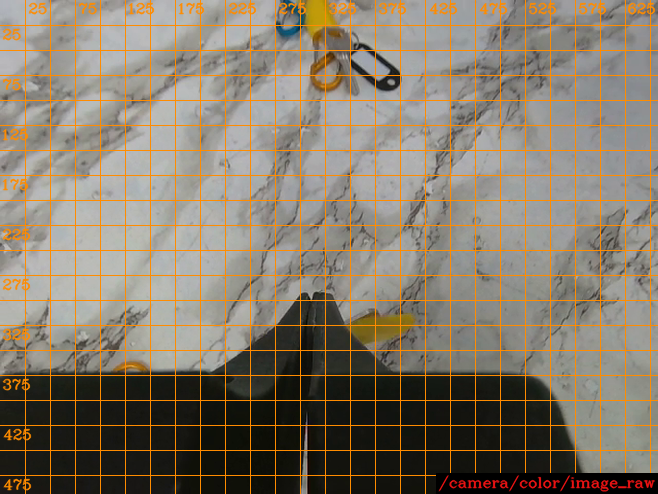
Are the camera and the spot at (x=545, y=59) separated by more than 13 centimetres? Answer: yes
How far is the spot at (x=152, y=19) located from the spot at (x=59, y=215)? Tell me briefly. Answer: Approximately 16.4 centimetres.
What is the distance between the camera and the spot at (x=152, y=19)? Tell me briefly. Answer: Estimated at 29.9 centimetres.
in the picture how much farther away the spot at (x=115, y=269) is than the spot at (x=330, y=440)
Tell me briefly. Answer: That's about 20.8 centimetres.
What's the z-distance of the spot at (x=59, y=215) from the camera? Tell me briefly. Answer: It's roughly 24.8 centimetres from the lens.
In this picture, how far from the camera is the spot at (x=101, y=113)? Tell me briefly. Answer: About 27.2 centimetres from the camera.
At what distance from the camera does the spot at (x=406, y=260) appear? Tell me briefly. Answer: Around 24.6 centimetres.
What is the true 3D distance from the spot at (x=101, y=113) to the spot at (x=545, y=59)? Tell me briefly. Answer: It comes to 32.3 centimetres.
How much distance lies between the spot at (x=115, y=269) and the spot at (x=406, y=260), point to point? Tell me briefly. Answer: Approximately 17.5 centimetres.
